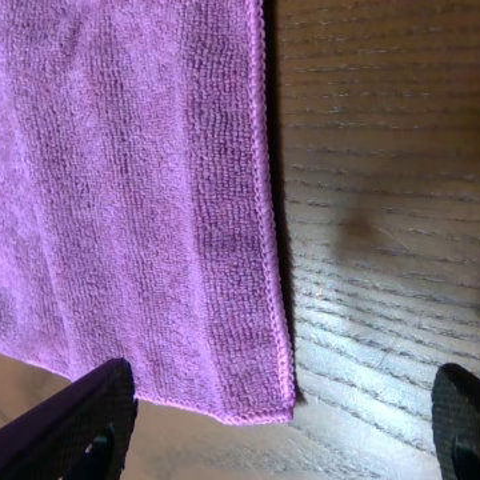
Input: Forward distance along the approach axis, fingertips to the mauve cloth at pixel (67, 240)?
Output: It's 3.7 inches.
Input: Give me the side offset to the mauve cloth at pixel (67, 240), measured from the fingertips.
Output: Should be 3.6 inches left.
